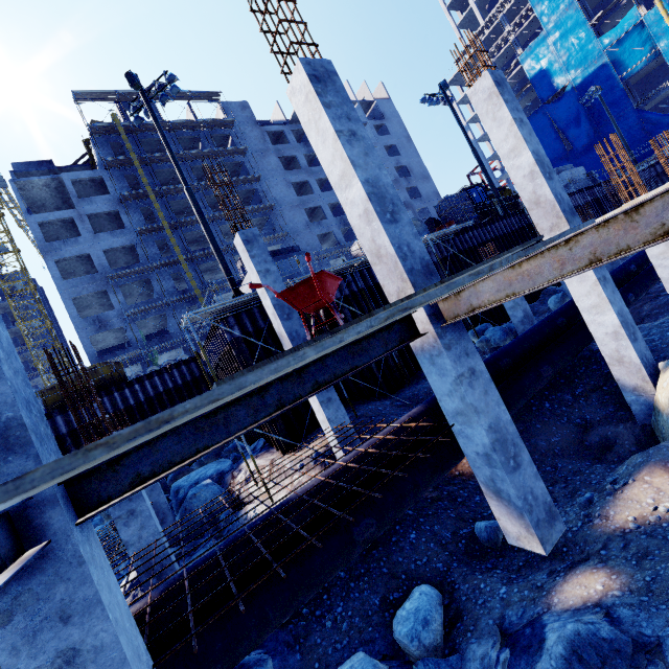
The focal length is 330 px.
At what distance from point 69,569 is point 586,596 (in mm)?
5691

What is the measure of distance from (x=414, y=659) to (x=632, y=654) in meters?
2.66

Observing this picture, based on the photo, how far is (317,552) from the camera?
5332mm

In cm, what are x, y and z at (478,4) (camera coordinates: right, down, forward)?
(2485, -5703, 5784)

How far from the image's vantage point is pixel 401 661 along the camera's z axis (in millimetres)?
4797

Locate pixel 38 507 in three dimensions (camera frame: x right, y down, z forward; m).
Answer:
(-2.26, 1.32, 2.55)

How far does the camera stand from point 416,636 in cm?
466

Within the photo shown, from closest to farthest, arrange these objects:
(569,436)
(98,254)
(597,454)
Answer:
(597,454)
(569,436)
(98,254)

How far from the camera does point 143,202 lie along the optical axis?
119 feet

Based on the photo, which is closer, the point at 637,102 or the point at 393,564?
the point at 393,564

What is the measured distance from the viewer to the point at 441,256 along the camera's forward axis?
19.6m

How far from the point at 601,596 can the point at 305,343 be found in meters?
5.34

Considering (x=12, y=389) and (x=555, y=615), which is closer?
(x=12, y=389)

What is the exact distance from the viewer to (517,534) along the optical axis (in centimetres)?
494

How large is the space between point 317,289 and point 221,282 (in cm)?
3770

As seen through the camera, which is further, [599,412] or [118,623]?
[599,412]

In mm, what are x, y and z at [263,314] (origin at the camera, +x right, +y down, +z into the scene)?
(-2925, -845, 13867)

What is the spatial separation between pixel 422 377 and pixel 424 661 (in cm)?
1197

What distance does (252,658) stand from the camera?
4938mm

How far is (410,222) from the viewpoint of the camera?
16.9 feet

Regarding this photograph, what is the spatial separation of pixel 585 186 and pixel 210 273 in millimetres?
41358

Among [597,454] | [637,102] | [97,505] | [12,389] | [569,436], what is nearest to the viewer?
[12,389]

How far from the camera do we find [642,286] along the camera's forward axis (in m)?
12.8
